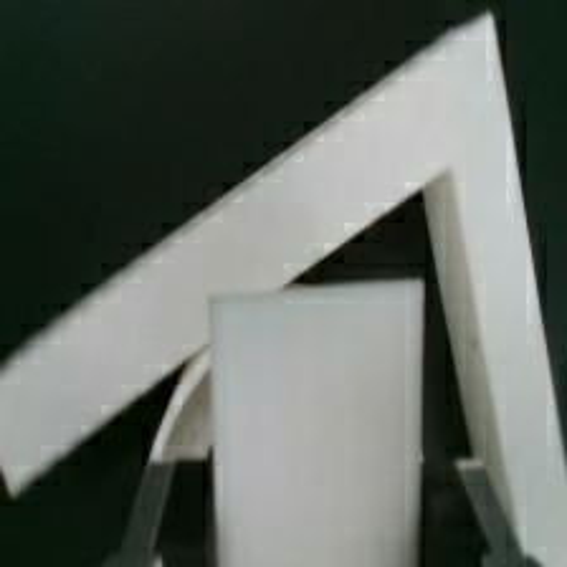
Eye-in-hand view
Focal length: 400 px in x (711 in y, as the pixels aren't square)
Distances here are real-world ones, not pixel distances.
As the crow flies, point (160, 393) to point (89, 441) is 0.030 meters.
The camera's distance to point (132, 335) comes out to 0.124 meters.
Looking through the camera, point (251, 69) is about 0.145 meters away.
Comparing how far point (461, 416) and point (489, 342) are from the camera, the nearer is point (489, 342).
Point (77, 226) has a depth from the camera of 0.148 meters.
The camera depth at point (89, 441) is 0.157 meters.
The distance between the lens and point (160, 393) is 0.156 meters.
